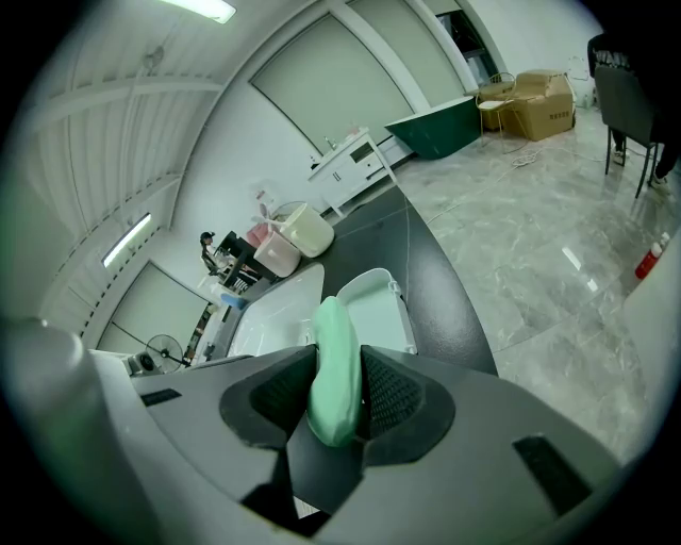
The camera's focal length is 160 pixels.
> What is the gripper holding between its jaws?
A pale green, soap-like bar
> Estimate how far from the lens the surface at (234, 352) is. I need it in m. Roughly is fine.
It's 0.4 m away.
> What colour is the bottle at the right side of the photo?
Red
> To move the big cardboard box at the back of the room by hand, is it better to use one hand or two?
Two
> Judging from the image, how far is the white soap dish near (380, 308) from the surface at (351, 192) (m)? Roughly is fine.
Around 2.3 m, point to point.
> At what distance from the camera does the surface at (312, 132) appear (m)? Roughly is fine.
It's about 2.0 m away.
